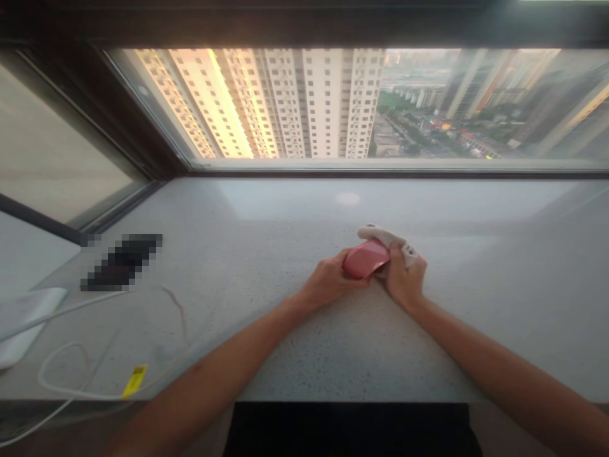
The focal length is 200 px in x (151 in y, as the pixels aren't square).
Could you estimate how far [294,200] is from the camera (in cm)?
62.7

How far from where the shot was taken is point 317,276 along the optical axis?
0.33m

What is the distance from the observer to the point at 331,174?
2.422ft

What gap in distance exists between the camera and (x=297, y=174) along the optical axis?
75.5 cm

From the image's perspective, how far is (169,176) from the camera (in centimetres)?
76.7

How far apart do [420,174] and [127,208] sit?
3.127 ft

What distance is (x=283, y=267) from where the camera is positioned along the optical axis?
0.43 m

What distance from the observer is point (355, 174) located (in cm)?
71.3

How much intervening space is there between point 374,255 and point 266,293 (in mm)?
229

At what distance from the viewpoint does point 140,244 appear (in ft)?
1.73

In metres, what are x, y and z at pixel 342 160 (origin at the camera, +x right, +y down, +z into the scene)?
(0.153, -0.357, 0.761)

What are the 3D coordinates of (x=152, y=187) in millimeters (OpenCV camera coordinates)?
(-510, -184, 739)

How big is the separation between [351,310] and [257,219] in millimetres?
389

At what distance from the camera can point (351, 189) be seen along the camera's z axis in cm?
65.1

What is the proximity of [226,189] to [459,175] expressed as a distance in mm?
831

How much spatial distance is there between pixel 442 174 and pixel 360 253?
59.4 cm

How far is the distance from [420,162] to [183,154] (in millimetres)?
875

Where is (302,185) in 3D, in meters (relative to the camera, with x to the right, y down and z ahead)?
(-0.003, -0.201, 0.693)
